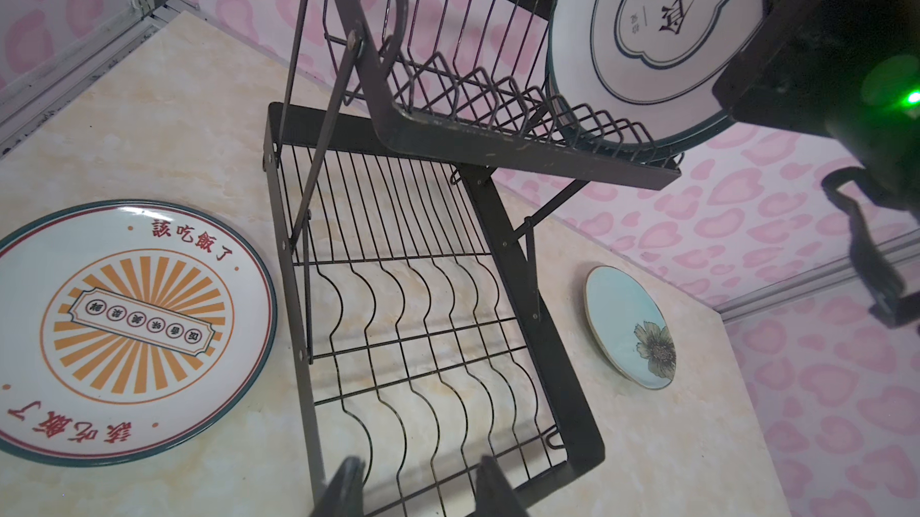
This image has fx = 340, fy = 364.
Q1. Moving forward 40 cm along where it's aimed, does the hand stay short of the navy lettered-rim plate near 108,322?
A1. no

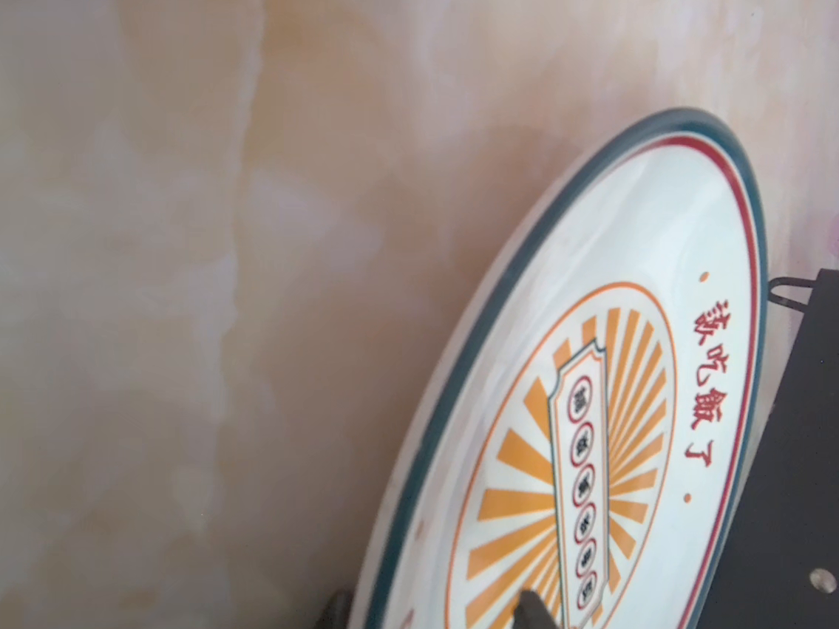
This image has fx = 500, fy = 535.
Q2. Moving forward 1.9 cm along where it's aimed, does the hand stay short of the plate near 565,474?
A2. yes

